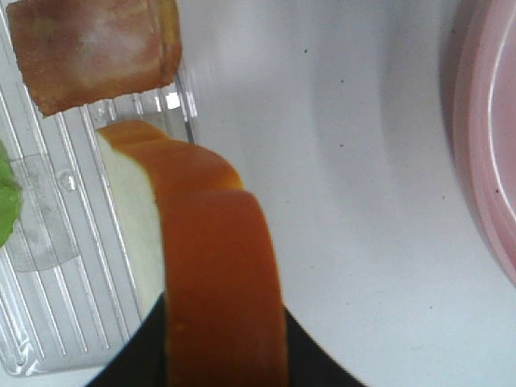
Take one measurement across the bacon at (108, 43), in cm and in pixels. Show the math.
Physical size ≈ 6.1 cm
Endpoints: (17, 60), (179, 31)
Size in the image = √((179 - 17)² + (60 - 31)²) = 165 px
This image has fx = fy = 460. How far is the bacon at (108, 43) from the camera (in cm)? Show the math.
Depth = focal length × physical size / size in the image = 460 × 6.1 / 165 = 17.0 cm
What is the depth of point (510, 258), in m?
0.18
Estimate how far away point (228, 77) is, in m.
0.18
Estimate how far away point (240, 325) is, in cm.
7.3
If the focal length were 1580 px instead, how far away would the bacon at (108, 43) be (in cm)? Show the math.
Depth = focal length × physical size / size in the image = 1580 × 6.1 / 165 = 58.4 cm
